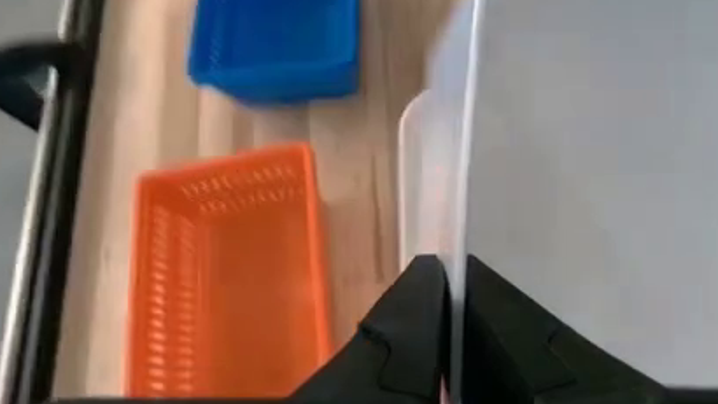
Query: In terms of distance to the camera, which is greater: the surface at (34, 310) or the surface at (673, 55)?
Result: The surface at (34, 310).
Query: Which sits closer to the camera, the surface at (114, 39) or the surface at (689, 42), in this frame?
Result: The surface at (689, 42).
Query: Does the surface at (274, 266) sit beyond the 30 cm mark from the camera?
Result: Yes.
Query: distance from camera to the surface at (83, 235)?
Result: 43.4 cm.
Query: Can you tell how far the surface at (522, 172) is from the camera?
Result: 16.2 cm.
